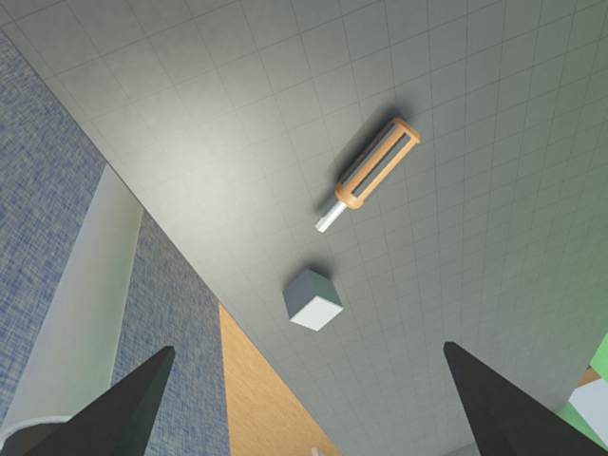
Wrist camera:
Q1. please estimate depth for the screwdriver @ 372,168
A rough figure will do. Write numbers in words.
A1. twenty-four centimetres

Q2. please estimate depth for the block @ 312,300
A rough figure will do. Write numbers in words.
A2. thirty centimetres

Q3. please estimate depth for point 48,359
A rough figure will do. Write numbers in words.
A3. thirty-eight centimetres

